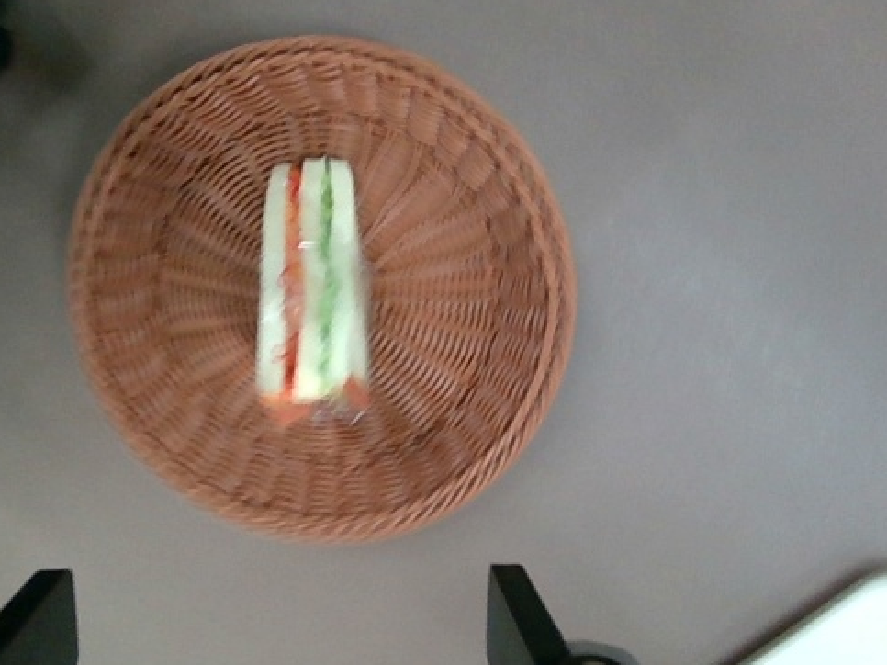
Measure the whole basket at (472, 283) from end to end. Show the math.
Actual span ≈ 28.9 cm
Edges: (70, 289), (573, 289)
Span in the image = 573 − 70 = 503 px
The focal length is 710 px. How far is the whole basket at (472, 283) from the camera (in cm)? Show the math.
Distance from the camera = focal length × actual span / span in the image = 710 × 28.9 / 503 = 40.8 cm
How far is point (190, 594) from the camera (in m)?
0.53
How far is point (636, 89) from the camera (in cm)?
41.8
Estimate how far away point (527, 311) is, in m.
0.41
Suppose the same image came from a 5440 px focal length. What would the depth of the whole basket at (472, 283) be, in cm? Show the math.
Distance from the camera = focal length × actual span / span in the image = 5440 × 28.9 / 503 = 312.6 cm
